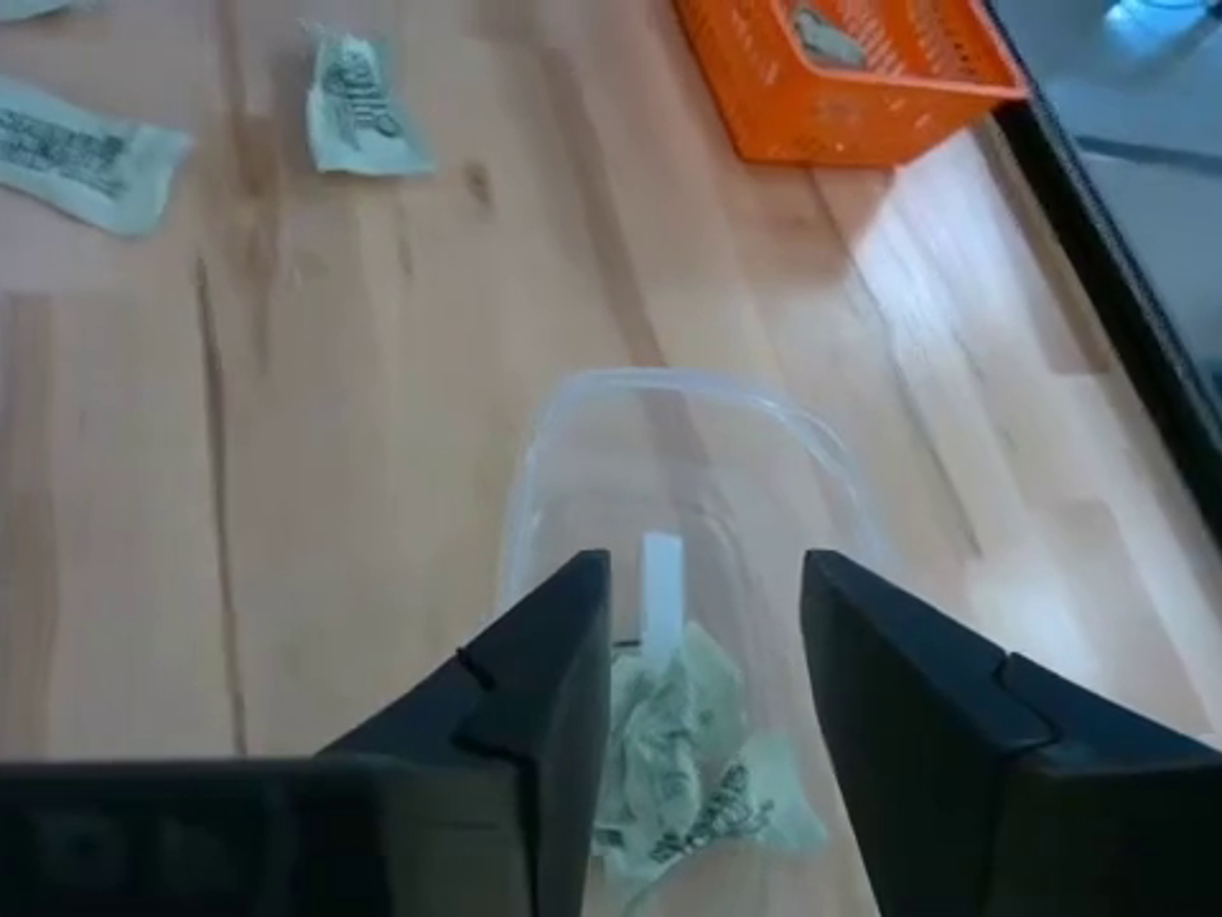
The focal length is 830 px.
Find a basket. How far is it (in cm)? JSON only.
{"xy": [813, 115], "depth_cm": 30.1}
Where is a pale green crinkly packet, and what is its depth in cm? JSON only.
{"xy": [87, 161], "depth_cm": 21.8}
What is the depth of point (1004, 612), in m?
0.28
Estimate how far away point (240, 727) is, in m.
0.18
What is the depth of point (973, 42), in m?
0.33
